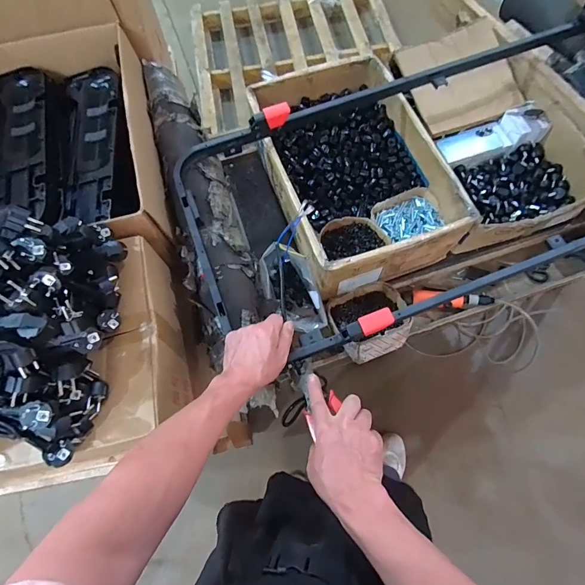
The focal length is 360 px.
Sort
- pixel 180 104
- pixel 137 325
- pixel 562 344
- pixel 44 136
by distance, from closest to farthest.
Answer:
pixel 137 325 → pixel 44 136 → pixel 180 104 → pixel 562 344

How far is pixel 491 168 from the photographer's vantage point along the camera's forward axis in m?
0.921

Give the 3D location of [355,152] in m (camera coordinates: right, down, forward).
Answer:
(0.162, -0.359, 0.914)

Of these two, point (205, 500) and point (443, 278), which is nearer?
point (443, 278)

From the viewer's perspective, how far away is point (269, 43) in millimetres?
1984

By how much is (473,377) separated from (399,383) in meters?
0.297

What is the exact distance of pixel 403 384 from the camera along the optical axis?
57.00 inches

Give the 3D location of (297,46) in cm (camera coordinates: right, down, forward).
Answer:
(2.8, -134.7, 195.4)

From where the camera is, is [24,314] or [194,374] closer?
[24,314]

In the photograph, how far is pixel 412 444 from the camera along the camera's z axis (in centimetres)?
136.8

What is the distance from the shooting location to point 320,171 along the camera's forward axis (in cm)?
90.5

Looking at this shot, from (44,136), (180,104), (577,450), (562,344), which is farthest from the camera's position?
(562,344)

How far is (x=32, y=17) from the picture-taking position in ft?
2.940

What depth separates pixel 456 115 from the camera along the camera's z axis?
921 mm

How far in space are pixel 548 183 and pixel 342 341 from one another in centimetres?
73.5

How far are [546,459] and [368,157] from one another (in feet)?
4.250

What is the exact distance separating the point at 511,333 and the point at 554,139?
842 millimetres

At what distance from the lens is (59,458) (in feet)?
1.591

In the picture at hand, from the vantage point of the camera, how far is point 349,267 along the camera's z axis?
0.699 m

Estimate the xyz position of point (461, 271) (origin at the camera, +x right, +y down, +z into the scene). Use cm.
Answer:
(43.7, -5.3, 92.3)

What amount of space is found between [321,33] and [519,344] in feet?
6.421

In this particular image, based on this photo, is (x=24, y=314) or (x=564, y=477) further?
(x=564, y=477)

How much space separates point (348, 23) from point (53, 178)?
1975mm
